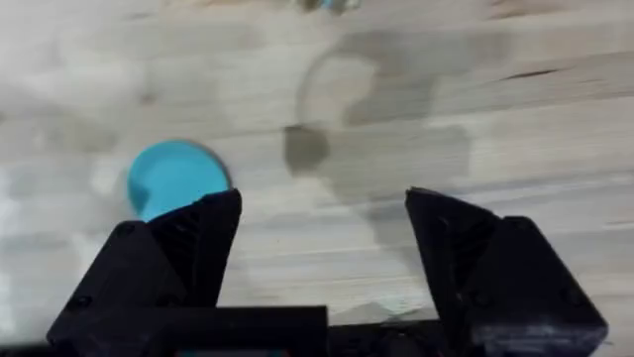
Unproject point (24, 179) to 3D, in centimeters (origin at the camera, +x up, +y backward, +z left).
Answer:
(-0.8, -42.0, 34.4)

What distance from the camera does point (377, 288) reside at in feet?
1.41

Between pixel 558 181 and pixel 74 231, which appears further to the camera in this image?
pixel 74 231

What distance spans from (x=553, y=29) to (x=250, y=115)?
32.1 cm

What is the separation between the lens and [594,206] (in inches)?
15.62

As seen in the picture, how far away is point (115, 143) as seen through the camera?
40.5cm

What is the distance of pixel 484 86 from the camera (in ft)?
1.23

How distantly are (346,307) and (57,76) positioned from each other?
415 mm

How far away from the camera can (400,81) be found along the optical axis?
379 millimetres

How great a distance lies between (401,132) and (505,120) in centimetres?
10.9

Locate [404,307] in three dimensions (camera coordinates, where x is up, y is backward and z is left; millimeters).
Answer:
(-161, -433, -100)

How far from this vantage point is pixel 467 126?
38.5 cm

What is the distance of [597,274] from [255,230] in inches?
15.54

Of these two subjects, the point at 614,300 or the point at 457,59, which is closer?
the point at 457,59

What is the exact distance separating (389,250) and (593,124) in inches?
9.96

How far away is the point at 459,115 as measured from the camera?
1.258ft

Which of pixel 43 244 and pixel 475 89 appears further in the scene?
pixel 43 244

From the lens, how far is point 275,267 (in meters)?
0.43

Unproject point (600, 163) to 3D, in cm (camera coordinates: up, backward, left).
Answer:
(1.1, -38.7, -29.9)

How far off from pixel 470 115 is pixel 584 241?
19.6 cm

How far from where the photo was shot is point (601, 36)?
1.188ft
